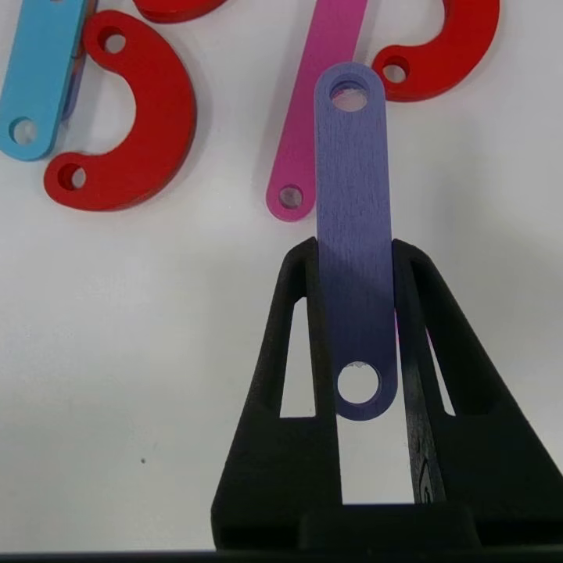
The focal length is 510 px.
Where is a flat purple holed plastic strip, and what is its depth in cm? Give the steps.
Position in the image: (353, 235)
Opposite edges: (318, 243), (392, 239)
Size in pixels = sqrt((392 - 318)^2 + (243 - 239)^2) = 74 px
Actual size: about 1.7 cm
Depth = focal length * actual size / size in pixels = 510 * 1.7 / 74 = 11.7 cm
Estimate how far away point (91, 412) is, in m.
0.181
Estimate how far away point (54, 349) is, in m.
0.180
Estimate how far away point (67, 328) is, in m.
0.181
